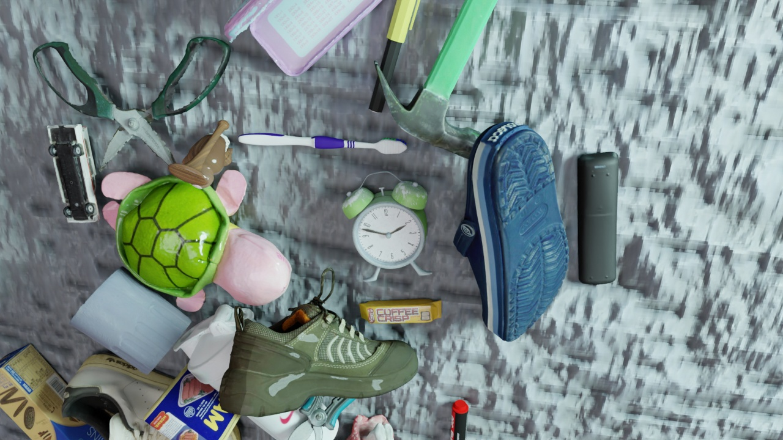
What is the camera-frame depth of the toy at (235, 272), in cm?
63.5
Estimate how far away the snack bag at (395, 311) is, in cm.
67.4
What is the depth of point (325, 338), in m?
0.582
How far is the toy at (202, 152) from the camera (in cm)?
59.1
